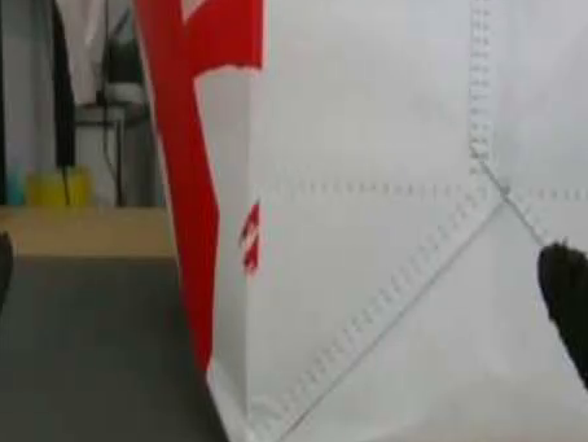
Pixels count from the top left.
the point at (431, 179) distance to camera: 265 millimeters.
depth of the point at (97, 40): 342 millimeters.
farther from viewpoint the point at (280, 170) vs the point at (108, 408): The point at (108, 408).
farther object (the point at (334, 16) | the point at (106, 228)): The point at (106, 228).
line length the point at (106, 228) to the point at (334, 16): 518 millimeters.
